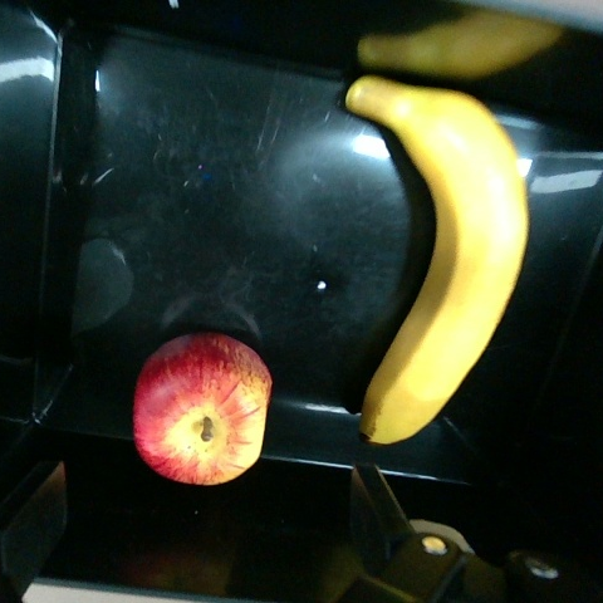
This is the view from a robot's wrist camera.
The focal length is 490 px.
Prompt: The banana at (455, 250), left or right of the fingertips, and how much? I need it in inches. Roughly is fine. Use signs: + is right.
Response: 5

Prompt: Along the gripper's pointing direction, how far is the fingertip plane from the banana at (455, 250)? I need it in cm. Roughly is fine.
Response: 8

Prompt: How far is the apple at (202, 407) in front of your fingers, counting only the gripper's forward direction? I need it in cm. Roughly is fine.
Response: 5

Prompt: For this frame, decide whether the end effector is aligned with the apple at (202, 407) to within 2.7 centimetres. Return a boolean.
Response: True

